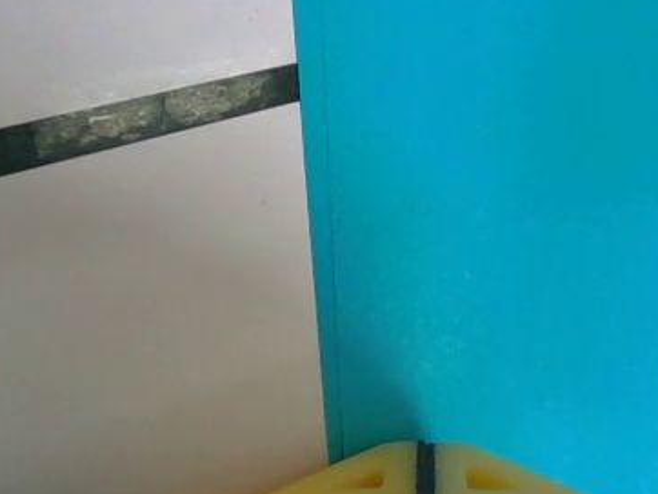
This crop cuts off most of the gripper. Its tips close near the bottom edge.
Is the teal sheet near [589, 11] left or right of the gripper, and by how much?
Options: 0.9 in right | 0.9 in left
0.9 in right
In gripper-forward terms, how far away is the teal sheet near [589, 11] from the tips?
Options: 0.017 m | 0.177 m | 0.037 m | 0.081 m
0.037 m
